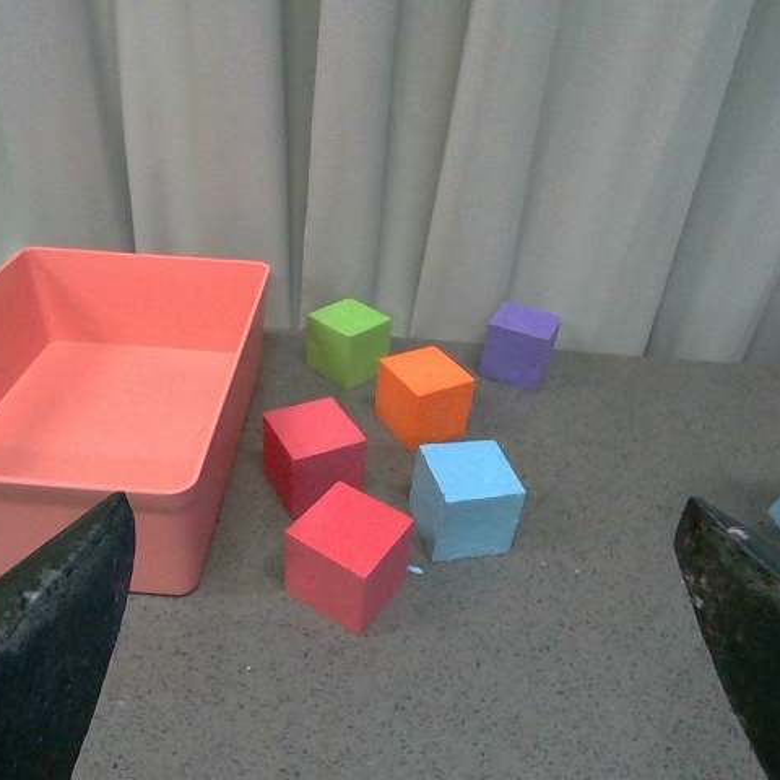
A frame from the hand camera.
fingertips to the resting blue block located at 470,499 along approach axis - 26.1 cm
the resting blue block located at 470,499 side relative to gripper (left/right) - right
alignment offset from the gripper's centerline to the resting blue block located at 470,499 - 7.8 cm to the right; 20.2 cm down
